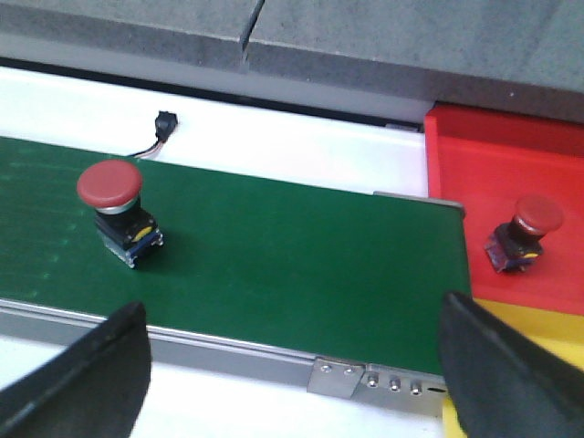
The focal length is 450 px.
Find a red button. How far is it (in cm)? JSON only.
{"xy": [110, 182], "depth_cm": 28.8}
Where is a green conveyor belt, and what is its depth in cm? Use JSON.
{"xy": [331, 273], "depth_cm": 33.6}
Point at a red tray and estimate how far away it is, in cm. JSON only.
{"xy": [489, 159], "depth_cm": 51.9}
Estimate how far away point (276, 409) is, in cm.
33.6
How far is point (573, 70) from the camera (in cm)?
47.9
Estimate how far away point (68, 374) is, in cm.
8.0
